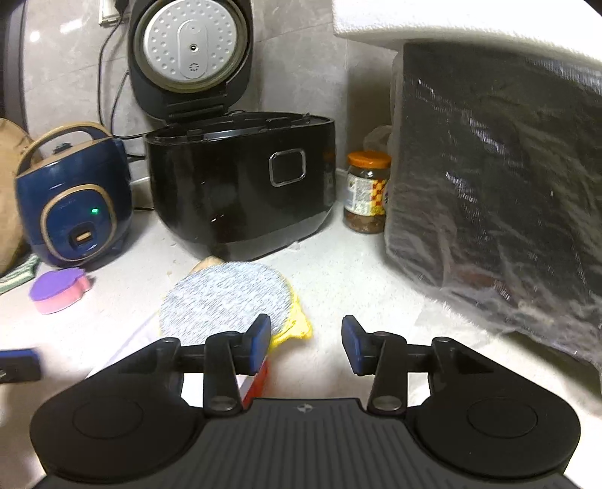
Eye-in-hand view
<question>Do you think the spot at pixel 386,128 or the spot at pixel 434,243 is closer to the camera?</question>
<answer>The spot at pixel 434,243.</answer>
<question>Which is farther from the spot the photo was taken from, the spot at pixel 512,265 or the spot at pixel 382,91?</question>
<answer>The spot at pixel 382,91.</answer>
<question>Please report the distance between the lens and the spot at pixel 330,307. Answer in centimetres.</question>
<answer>29.4 cm.</answer>
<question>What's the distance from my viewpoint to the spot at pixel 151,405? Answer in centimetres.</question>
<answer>4.9 cm.</answer>
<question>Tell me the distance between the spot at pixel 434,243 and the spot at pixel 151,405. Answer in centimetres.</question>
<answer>26.7 cm.</answer>
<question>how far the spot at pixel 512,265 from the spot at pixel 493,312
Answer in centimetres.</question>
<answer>5.6 cm.</answer>
